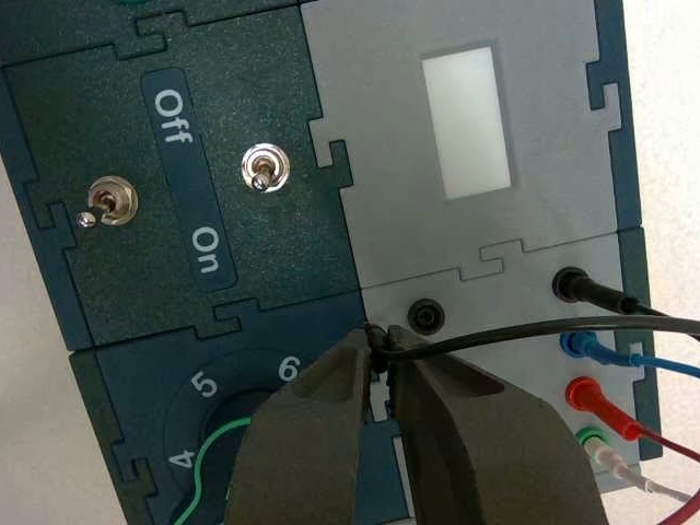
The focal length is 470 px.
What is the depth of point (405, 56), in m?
0.157
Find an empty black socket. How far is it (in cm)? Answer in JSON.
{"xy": [427, 316], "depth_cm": 17.3}
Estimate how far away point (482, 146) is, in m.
0.164
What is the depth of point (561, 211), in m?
0.170
